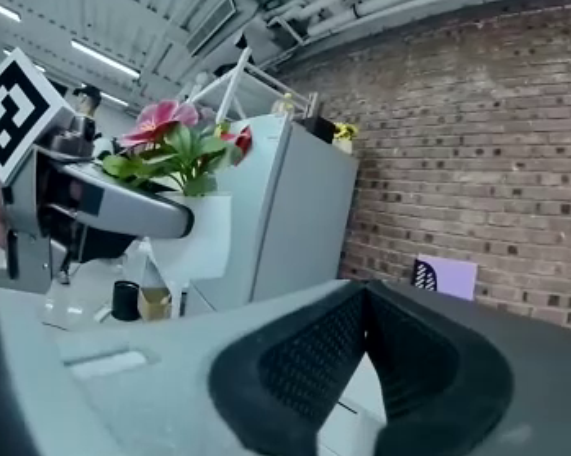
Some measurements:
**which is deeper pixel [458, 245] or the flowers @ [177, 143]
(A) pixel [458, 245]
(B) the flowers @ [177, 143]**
(A) pixel [458, 245]

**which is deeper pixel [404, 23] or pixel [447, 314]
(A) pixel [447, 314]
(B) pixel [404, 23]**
(B) pixel [404, 23]

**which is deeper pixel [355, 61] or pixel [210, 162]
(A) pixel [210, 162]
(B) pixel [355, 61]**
(B) pixel [355, 61]

